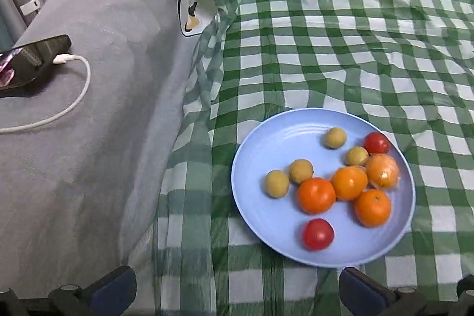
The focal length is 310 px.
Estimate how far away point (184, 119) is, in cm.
38.0
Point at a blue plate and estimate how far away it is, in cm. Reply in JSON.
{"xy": [291, 136], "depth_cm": 36.1}
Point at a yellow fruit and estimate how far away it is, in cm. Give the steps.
Position in the image: (277, 183)
Opposite edges: (277, 170), (277, 197)
Apparent size = 197 − 170 = 27 px
Physical size ≈ 2.9 cm
Distance = focal length × physical size ÷ apparent size = 310 × 2.9 ÷ 27 = 33.3 cm
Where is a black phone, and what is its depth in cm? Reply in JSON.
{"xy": [11, 73], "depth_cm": 23.0}
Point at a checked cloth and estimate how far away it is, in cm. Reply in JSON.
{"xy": [438, 27], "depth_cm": 45.8}
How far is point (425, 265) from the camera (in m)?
0.277
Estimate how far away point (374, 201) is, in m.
0.291
